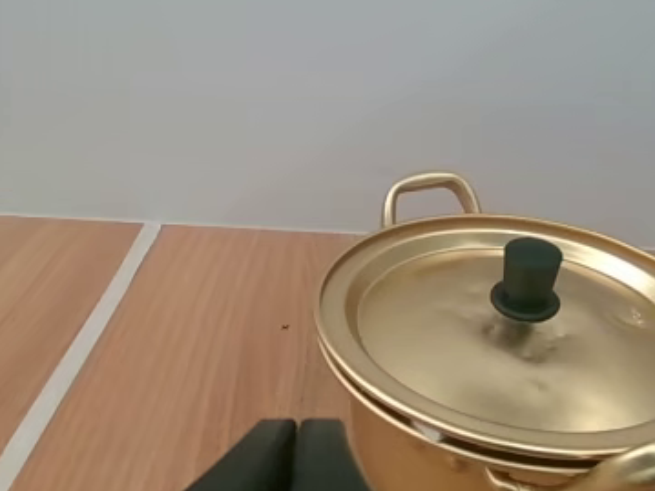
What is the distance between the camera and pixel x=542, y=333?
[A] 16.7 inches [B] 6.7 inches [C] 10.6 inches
[C] 10.6 inches

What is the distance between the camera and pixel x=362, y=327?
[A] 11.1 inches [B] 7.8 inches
[A] 11.1 inches

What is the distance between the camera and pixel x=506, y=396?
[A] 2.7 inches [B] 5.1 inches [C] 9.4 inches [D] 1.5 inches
[C] 9.4 inches

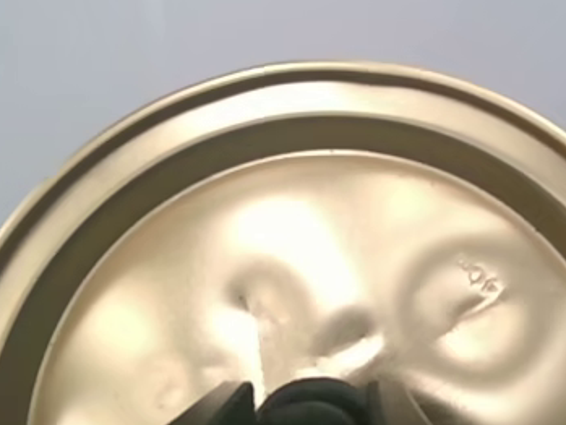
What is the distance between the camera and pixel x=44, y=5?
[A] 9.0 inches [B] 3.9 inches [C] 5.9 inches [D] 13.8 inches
[D] 13.8 inches

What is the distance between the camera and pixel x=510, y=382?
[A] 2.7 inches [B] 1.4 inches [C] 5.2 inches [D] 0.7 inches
[C] 5.2 inches

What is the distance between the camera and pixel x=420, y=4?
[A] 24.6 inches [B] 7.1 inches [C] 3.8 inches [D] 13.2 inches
[D] 13.2 inches

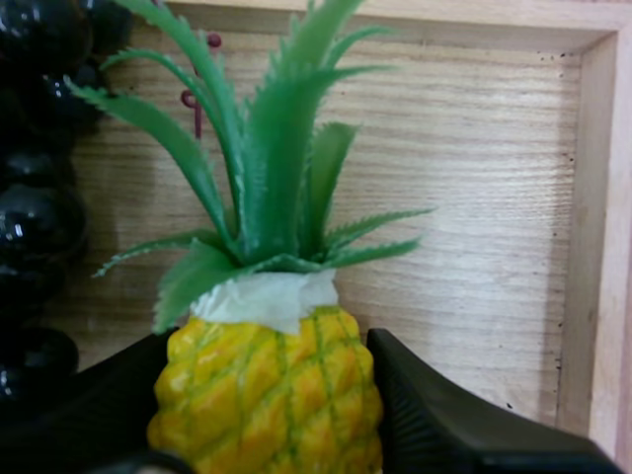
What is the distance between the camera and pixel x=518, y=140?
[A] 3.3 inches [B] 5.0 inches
[B] 5.0 inches

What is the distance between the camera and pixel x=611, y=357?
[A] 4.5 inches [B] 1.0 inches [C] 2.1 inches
[A] 4.5 inches

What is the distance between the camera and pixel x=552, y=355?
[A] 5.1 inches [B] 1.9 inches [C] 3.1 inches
[A] 5.1 inches

